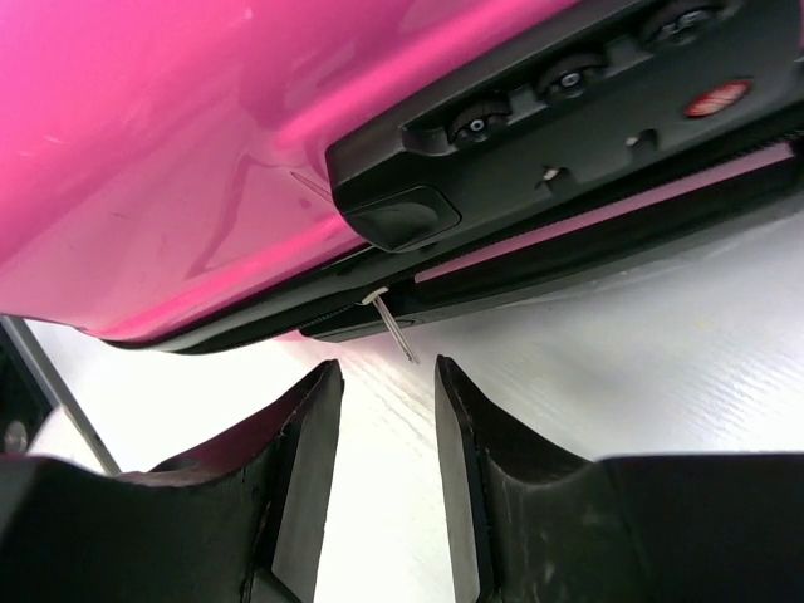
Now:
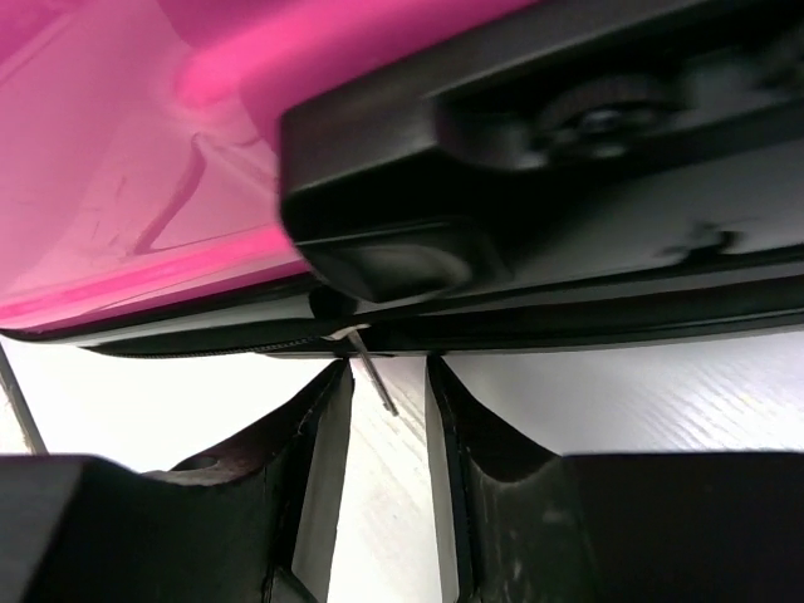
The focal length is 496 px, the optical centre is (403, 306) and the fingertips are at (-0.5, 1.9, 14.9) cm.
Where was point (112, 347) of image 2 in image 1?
[195, 347]
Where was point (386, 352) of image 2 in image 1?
[405, 317]
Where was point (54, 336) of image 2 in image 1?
[153, 342]
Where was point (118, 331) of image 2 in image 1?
[199, 330]
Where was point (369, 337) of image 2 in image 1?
[389, 304]
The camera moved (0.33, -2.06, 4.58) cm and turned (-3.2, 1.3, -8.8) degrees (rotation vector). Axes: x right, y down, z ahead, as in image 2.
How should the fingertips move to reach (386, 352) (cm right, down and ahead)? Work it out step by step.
Same point in image 1: (405, 317)
Lens distortion: small
Corrected for the turn = (405, 317) rotated by (3.2, -1.3, 8.8) degrees = (394, 289)
Disparity in y = 289 - 352 = -63 px
Pixels from centre = 289 - 306 = -17 px
Depth = (focal length * move down - pixels from centre * move ahead) / disparity = (496 * (-2.06) - (-17) * 4.58) / (-63) = (-1021.76 - (-77.86)) / (-63) = -943.9 / (-63) = 15.0 cm
Right of the camera = (x - centre x) * depth / focal length = (386 - 403) * 15.0 / 496 = -0.5 cm
Down from the camera = (y - centre y) * depth / focal length = (352 - 306) * 15.0 / 496 = 1.4 cm
Offset = (right, down, depth) - fingertips = (-0.5, 1.4, 15.0) - (-0.5, 1.9, 14.9) = (0.0, -0.5, 0.1) cm
Between the fingers? yes
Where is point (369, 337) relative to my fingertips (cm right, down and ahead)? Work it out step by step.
Same point in image 1: (389, 304)
Lens distortion: small
Corrected for the turn = (389, 304) rotated by (3.2, -1.3, 8.8) degrees = (380, 273)
Disparity in y = 273 - 337 = -64 px
Pixels from centre = 273 - 306 = -33 px
Depth = (focal length * move down - pixels from centre * move ahead) / disparity = (496 * (-2.06) - (-33) * 4.58) / (-64) = (-1021.76 - (-151.14)) / (-64) = -870.62 / (-64) = 13.6 cm
Right of the camera = (x - centre x) * depth / focal length = (369 - 403) * 13.6 / 496 = -0.9 cm
Down from the camera = (y - centre y) * depth / focal length = (337 - 306) * 13.6 / 496 = 0.8 cm
Offset = (right, down, depth) - fingertips = (-0.9, 0.8, 13.6) - (-0.5, 1.9, 14.9) = (-0.4, -1.1, -1.3) cm
Between the fingers? maybe
